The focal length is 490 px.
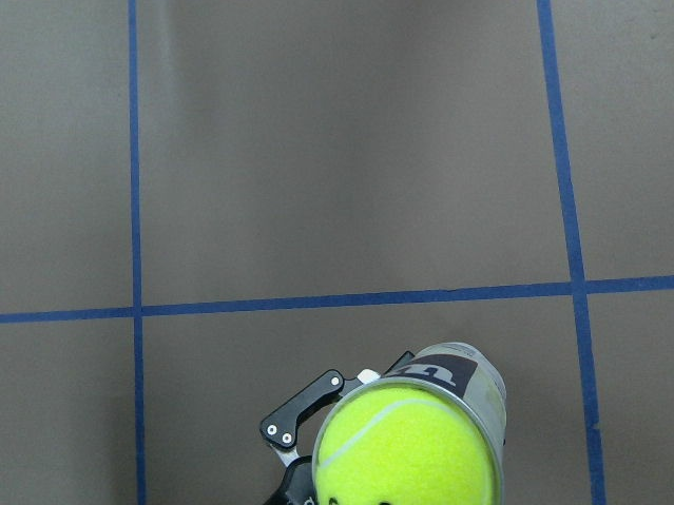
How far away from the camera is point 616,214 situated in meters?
0.367

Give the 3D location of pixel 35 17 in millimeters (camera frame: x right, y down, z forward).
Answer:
(-345, -269, 553)

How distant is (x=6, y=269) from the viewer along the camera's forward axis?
0.539 m

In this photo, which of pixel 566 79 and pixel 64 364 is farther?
pixel 64 364

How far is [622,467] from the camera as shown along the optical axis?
1.163 ft

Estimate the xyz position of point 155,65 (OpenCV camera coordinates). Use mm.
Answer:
(-187, -192, 499)

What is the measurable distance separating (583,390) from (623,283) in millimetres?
86

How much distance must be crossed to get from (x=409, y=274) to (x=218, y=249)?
0.183 metres

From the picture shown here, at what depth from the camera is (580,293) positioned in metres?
0.370

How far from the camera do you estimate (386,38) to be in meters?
0.430

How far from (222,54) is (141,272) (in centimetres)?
23.1

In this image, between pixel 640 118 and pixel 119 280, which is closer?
pixel 640 118

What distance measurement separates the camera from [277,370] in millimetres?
438

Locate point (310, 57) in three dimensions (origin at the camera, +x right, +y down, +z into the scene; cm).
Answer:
(-2.4, -18.1, 45.0)

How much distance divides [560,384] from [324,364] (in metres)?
0.190

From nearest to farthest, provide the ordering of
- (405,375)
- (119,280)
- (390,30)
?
1. (405,375)
2. (390,30)
3. (119,280)

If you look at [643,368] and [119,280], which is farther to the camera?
[119,280]

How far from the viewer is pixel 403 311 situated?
0.409 m

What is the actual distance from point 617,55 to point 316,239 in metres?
0.281

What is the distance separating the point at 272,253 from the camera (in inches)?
17.62

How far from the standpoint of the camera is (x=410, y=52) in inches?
16.65

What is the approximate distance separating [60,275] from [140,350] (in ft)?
0.420

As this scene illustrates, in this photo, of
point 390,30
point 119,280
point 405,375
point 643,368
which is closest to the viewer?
point 405,375
